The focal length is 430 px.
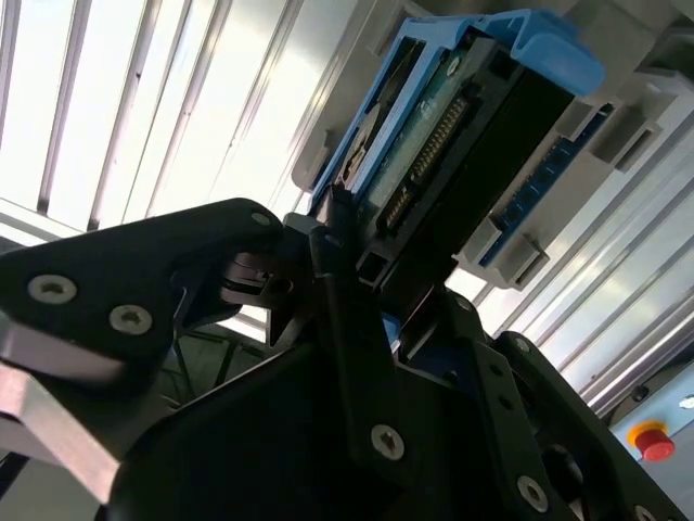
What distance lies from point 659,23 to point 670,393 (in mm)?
308

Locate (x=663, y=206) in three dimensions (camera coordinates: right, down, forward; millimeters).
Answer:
(251, -41, 336)

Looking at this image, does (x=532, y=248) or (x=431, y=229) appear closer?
(x=431, y=229)

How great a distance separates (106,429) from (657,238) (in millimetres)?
411

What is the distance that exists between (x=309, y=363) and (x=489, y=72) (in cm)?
7.9

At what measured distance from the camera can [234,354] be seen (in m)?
1.451

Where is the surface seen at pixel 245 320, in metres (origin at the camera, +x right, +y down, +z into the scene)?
(-0.091, 0.057, 0.395)

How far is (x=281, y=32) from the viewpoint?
280 mm

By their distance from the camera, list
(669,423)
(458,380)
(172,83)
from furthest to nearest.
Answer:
(669,423) → (172,83) → (458,380)

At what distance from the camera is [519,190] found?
1.046 ft

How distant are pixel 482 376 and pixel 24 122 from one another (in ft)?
1.197

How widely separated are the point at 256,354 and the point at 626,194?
1285mm

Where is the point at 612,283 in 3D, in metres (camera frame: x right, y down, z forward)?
(0.233, 0.022, 0.371)

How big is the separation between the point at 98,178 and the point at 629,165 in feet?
1.268

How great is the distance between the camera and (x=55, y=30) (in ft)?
0.923

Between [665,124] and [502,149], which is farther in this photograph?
[665,124]

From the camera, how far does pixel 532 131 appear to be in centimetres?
10.3

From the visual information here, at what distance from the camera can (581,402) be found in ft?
0.341

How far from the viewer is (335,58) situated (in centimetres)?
28.7

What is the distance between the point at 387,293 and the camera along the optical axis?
0.124 m

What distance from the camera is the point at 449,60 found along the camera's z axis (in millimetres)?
133

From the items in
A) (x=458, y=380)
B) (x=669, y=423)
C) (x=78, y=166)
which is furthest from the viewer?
(x=669, y=423)

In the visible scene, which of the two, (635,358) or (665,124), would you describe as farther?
(635,358)
